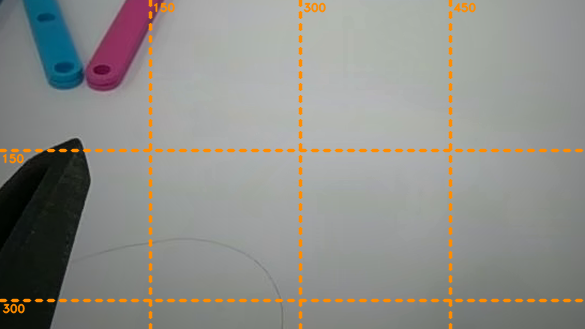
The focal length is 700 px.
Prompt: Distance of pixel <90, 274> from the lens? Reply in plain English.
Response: The depth is 269mm.

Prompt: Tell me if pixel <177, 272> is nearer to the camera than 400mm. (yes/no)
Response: Yes

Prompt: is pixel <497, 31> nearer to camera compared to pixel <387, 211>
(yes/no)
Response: No

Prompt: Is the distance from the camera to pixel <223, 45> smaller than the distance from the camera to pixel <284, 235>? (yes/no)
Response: No

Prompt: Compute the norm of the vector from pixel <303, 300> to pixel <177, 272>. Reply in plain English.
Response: That's roughly 51mm.

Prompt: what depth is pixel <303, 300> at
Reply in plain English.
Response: Estimated at 268mm.

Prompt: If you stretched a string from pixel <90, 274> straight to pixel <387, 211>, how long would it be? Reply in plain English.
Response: Somewhere around 127mm.

